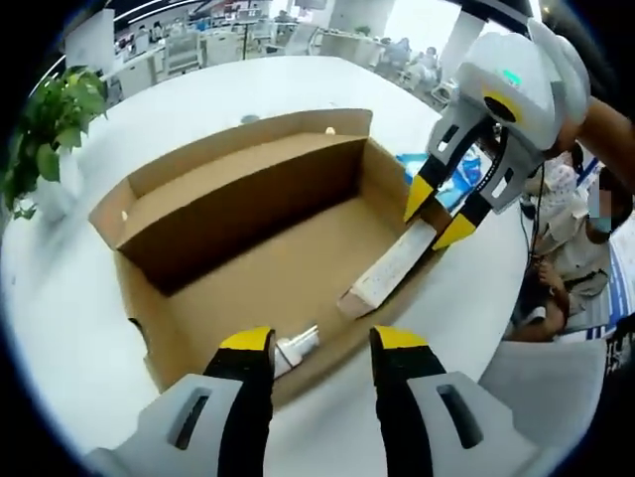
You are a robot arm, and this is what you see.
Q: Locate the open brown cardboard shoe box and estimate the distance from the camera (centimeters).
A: (299, 248), 23.7 cm
